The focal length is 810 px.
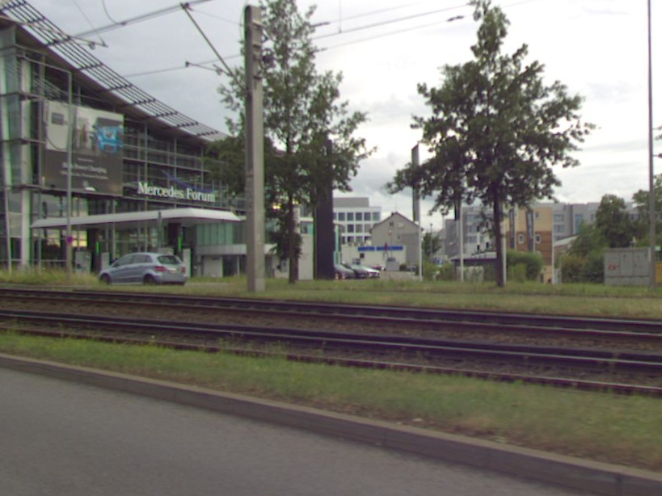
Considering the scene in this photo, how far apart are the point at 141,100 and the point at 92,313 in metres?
60.0

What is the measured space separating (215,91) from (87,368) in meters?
26.9

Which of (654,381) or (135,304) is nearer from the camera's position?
(654,381)

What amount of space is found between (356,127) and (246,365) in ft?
92.7

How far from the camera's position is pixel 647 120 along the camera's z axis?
2737cm

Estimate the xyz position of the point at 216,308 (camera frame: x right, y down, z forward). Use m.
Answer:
(-2.65, 1.40, 19.85)

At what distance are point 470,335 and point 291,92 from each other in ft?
78.6

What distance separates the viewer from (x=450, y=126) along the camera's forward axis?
3042 centimetres

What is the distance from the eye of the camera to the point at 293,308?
18.3 m

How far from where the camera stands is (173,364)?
10.1 meters

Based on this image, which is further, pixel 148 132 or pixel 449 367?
pixel 148 132

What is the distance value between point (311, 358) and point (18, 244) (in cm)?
6516

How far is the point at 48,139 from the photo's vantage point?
7207 centimetres

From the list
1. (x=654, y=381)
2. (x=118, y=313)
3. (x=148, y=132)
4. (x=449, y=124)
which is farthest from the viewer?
(x=148, y=132)

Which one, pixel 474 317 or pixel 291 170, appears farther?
pixel 291 170

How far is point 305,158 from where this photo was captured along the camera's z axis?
3518 cm

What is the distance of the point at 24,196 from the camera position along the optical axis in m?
71.9

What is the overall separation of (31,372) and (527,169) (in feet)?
70.4

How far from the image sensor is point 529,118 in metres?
29.9

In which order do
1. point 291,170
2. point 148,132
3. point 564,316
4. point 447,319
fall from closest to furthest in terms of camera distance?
point 564,316
point 447,319
point 291,170
point 148,132

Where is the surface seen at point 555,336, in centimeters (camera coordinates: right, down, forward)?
(353, 135, 1225)

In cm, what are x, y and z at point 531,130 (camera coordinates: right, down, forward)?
(728, -415, 2841)

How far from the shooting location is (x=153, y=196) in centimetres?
8165
